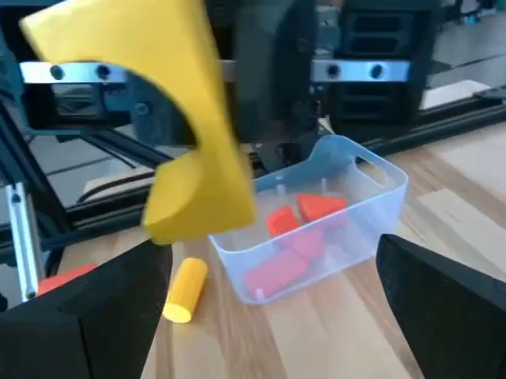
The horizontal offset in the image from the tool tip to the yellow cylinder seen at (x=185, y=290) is 2.7 in to the left.
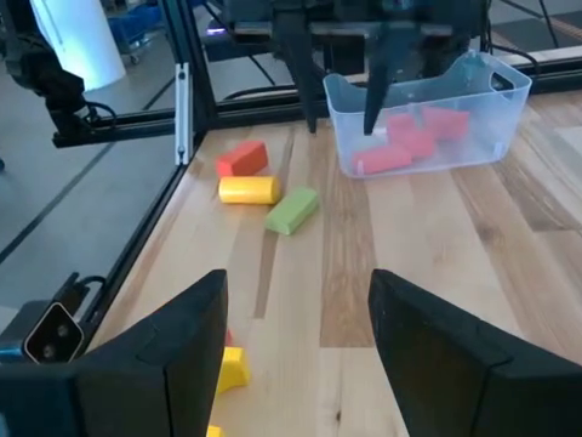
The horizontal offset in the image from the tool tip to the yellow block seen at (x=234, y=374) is 1.1 in to the left.
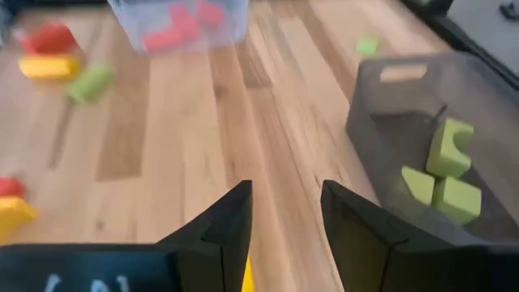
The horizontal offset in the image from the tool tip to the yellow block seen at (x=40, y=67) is 12.0 in to the left.
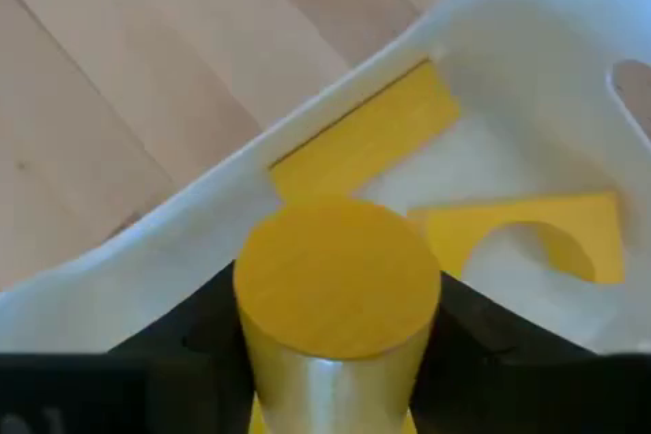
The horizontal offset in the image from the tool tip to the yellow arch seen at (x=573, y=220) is 3.7 in to the right.
